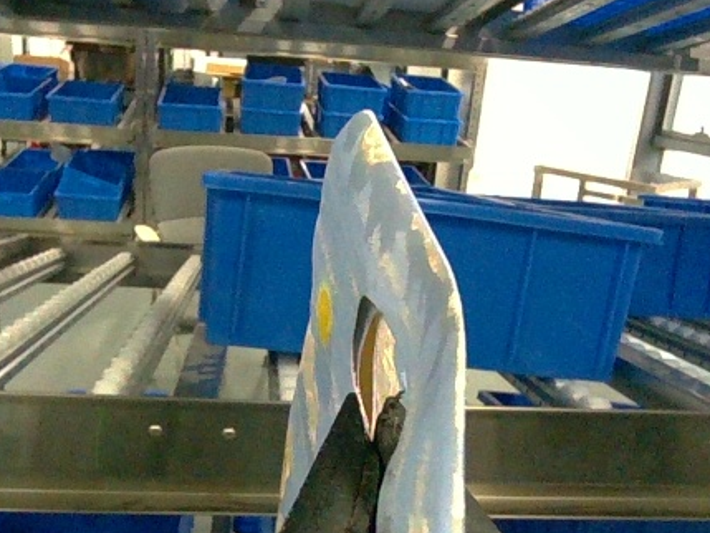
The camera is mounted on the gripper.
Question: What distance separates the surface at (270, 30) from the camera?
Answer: Its depth is about 1.17 metres.

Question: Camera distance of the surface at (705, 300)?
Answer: I'd say 1.12 metres.

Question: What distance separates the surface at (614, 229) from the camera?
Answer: It's 0.69 metres away.

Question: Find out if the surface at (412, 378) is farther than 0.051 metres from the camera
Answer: Yes

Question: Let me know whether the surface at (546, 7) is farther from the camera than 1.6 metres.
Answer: No

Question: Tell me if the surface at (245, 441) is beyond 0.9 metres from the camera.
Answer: No

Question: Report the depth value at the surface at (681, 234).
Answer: That's 1.07 metres.

